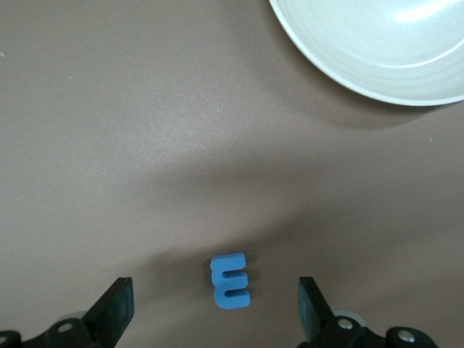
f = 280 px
<question>Distance from the jaw tips to the plate located at (395,51) along the approach axis? Report lengths in mm. A rough figure will do.</question>
<answer>46 millimeters</answer>
<question>What side-to-side motion aligns the claw with the plate located at (395,51)? Report lengths in mm. A rough figure will do.</question>
<answer>Right by 124 millimeters</answer>
<question>In the picture from the camera on the wrist, what's the up/down difference between the plate located at (395,51) and the gripper's direction line? Report lengths in mm. A rough figure will do.</question>
<answer>Up by 148 millimeters</answer>
